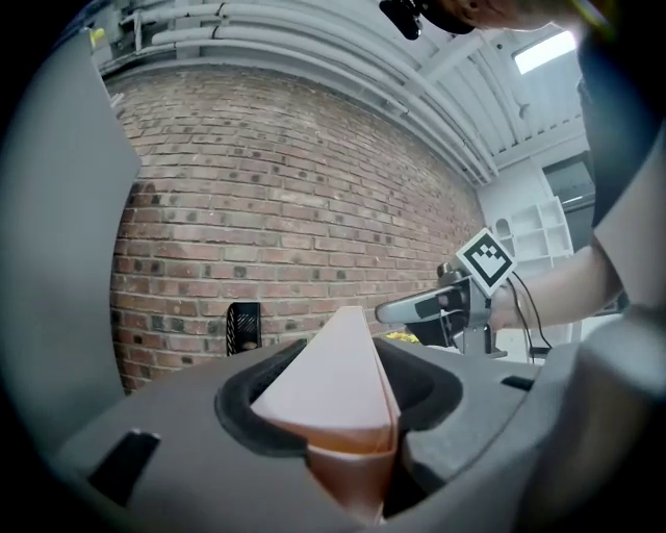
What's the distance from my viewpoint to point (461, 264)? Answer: Roughly 0.163 m from the viewpoint.
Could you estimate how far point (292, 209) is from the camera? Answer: Point (292, 209) sits about 0.560 m away.
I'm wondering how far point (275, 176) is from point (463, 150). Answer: Just about 2.013 m.
